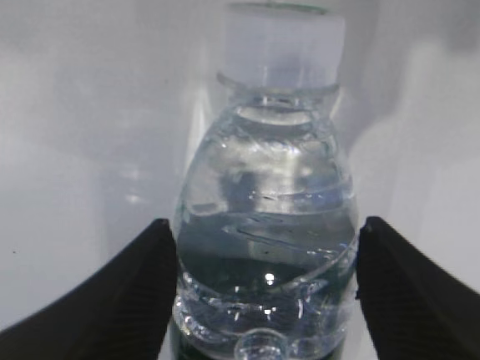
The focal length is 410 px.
Distance of the cap at (282, 39) from the gripper fingertips? A rough figure will do.
0.06 meters
